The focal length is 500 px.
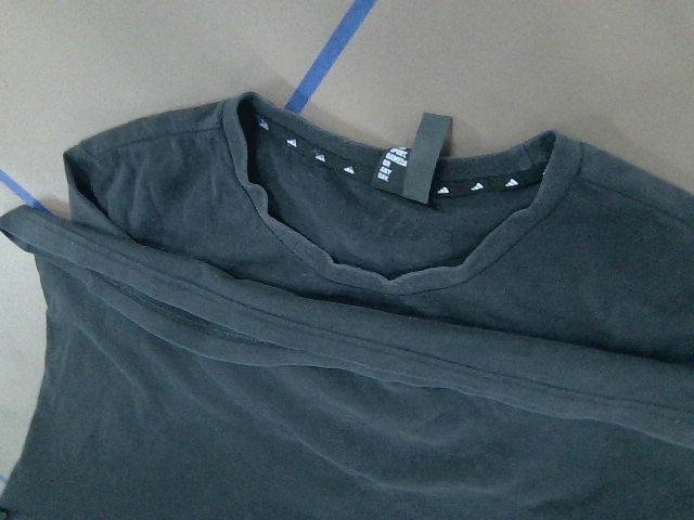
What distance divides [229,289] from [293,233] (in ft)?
0.227

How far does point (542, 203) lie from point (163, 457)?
0.387m

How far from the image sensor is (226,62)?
1.012ft

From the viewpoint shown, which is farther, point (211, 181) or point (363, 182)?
point (211, 181)

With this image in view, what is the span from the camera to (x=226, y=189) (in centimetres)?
34.2

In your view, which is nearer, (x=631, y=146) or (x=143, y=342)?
(x=631, y=146)

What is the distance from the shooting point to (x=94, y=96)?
1.138 ft

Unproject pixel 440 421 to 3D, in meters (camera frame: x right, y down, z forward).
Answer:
(0.064, 0.114, 0.348)

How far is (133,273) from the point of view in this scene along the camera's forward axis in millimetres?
385

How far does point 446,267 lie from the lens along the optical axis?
0.311 m

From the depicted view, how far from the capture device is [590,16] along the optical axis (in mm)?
245

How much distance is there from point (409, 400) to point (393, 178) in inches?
6.15

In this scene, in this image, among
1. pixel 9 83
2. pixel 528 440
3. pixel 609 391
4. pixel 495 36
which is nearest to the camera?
pixel 495 36

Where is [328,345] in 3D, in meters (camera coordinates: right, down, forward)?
(-0.014, 0.060, 0.346)

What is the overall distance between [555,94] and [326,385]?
9.51 inches

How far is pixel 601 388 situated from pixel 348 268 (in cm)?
16.8

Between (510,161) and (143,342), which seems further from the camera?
(143,342)

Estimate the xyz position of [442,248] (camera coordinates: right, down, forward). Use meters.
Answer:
(0.058, -0.006, 0.308)

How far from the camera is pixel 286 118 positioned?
305 mm

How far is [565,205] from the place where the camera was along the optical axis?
0.280 meters

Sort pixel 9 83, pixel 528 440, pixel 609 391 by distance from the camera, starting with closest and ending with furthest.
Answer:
pixel 609 391 < pixel 528 440 < pixel 9 83

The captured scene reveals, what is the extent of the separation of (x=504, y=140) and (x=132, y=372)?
1.164 feet

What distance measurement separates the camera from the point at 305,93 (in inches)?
11.84
